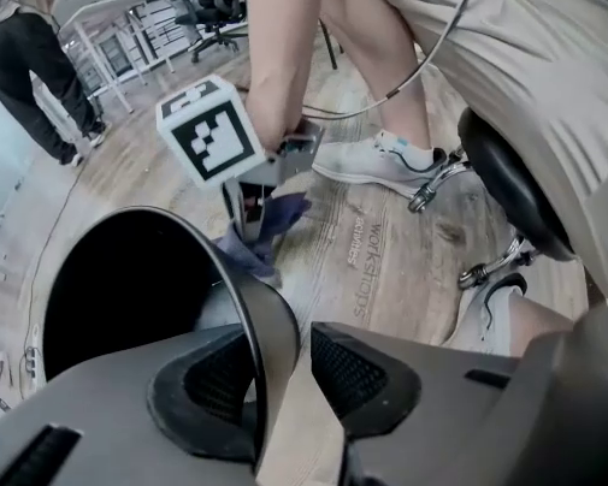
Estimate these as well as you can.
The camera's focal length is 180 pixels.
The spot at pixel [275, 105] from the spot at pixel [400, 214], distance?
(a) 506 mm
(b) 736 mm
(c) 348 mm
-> c
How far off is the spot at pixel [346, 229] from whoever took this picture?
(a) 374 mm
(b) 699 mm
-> a
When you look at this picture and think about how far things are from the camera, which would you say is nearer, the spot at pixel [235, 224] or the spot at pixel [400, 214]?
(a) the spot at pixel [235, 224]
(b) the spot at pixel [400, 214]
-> a
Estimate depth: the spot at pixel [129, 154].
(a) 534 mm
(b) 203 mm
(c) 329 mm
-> a
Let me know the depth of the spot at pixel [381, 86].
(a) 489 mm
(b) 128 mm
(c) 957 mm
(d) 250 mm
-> d
